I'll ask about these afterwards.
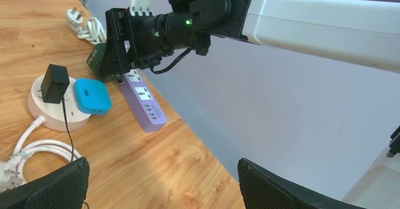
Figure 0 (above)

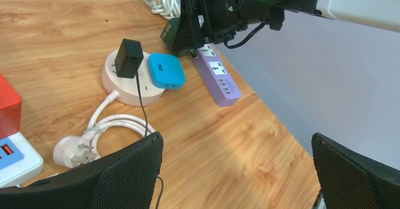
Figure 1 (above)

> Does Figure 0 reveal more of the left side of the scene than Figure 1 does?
No
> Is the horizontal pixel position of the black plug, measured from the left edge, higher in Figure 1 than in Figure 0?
Yes
